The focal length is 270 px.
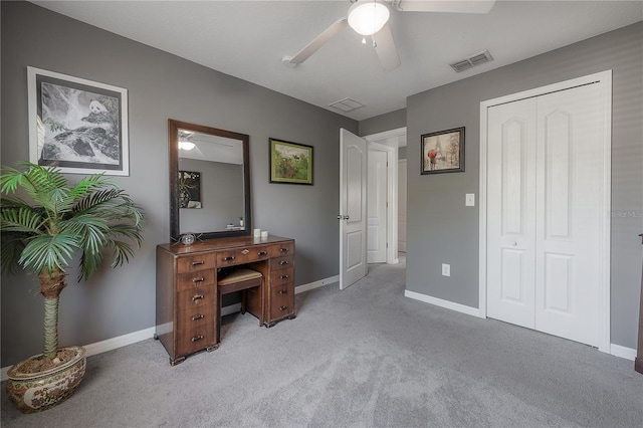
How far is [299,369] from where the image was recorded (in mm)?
1817

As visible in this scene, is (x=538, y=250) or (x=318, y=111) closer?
(x=538, y=250)

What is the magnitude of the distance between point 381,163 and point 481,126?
262 cm

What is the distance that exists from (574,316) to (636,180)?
1.15 metres

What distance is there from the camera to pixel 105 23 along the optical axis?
196 centimetres

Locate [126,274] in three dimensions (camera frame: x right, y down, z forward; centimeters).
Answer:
(-158, 49, 214)

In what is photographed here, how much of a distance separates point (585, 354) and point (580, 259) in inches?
28.3

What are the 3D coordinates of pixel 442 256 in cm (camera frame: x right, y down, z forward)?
(135, 48, 296)

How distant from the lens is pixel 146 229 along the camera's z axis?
223 centimetres

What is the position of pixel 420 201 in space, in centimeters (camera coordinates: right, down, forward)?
(116, -15, 312)

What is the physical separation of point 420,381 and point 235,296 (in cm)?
189

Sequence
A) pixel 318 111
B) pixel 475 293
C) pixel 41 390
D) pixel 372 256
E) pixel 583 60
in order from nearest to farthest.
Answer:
1. pixel 41 390
2. pixel 583 60
3. pixel 475 293
4. pixel 318 111
5. pixel 372 256

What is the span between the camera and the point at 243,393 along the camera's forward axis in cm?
160

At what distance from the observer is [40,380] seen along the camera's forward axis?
142cm

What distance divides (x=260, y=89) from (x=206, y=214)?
4.99 ft

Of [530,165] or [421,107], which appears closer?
[530,165]

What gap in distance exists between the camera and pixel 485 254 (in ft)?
8.75

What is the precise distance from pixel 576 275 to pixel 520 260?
1.26 ft

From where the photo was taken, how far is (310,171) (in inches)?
138

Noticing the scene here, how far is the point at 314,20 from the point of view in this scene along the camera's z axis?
190 centimetres

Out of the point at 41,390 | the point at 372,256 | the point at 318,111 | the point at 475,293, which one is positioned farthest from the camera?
the point at 372,256

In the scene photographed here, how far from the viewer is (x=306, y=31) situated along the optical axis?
2.03 m

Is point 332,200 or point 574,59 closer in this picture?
point 574,59
